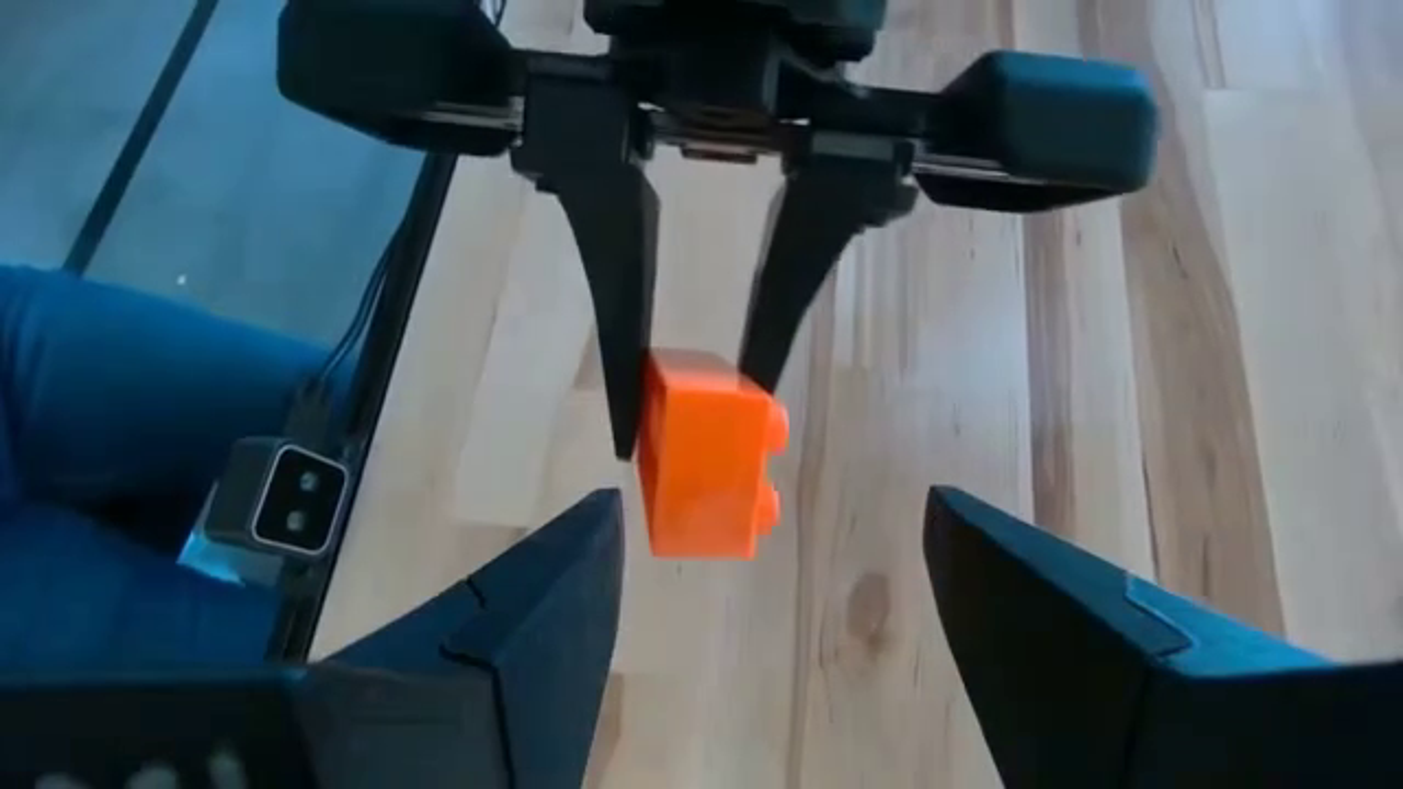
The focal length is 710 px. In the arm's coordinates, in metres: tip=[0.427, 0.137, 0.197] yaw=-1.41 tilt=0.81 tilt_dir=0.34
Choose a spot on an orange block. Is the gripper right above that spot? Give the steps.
Orange block: pixel (713, 430)
Where the gripper would land: (831, 647)
Error right in the picture: about -0.015 m
Error up in the picture: about 0.025 m
Picture right, in the arm's axes = (cos(yaw), sin(yaw)) = (cos(-1.41), sin(-1.41)) = (0.160, -0.987)
Picture up, in the arm's axes = (-sin(yaw), cos(yaw)) = (0.987, 0.160)
Move = error right * picture right + error up * picture up = -0.015 * (0.160, -0.987) + 0.025 * (0.987, 0.160) = (0.022, 0.019) m
Goal = tip + move = (0.427, 0.137) + (0.022, 0.019) = (0.449, 0.156) m
Length of the move = sqrt(0.022^2 + 0.019^2) = 0.029 m
Lined up (within 0.02 m)? 0.029 >= 0.02, so no
